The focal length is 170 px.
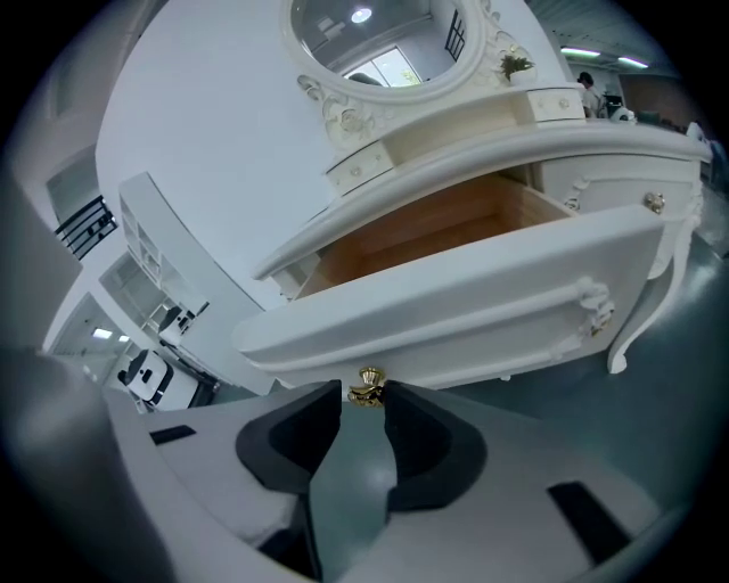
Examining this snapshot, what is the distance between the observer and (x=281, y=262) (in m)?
0.266

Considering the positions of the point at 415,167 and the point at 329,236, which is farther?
the point at 329,236

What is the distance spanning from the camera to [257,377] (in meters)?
1.126

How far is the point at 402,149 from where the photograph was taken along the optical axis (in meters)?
0.362

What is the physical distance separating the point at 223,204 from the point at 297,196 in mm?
473

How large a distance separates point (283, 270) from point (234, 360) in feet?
3.835

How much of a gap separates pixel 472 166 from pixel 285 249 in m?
0.263

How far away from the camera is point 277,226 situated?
73.0 cm

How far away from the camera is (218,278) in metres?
1.036

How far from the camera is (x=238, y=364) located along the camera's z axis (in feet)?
3.379

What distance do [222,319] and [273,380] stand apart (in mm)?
631

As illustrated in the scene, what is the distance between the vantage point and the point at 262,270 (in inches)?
11.65

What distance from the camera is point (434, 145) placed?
13.99 inches

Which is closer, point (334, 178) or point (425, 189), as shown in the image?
point (425, 189)

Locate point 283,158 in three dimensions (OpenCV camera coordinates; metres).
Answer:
(-0.305, -0.511, 0.511)

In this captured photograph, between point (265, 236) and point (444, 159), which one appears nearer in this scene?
point (444, 159)

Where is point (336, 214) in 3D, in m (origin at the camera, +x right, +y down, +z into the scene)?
(-0.033, -0.095, 0.191)

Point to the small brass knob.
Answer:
[368, 387]
